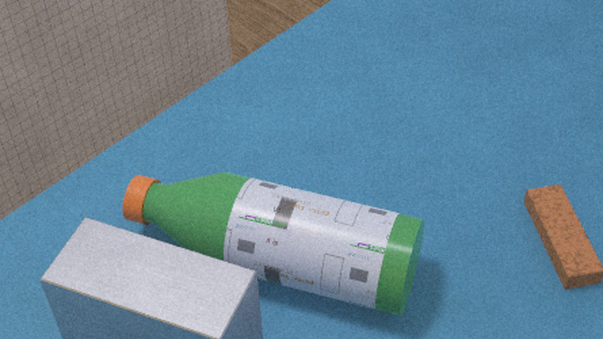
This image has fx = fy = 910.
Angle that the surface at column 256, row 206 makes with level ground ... 11 deg
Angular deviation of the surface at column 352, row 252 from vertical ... 53 deg
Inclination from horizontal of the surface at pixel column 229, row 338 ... 89 deg
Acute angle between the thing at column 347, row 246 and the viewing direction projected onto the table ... 70 deg
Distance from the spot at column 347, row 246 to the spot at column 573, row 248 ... 6.1 in
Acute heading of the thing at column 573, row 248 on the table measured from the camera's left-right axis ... 79 deg
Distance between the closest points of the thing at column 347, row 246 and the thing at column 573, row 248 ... 3.3 in
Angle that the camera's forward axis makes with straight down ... 42 deg
